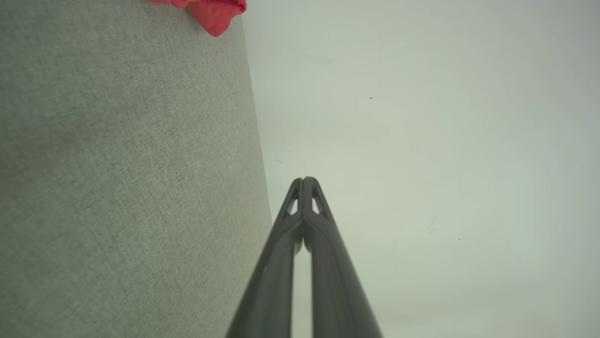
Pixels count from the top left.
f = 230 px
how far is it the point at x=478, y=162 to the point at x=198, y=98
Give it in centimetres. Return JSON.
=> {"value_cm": 63.0}
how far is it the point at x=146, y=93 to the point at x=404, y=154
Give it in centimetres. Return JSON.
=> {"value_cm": 53.8}
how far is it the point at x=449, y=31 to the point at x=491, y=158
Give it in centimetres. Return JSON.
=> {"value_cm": 31.4}
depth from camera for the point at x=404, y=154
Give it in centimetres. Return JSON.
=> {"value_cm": 55.6}
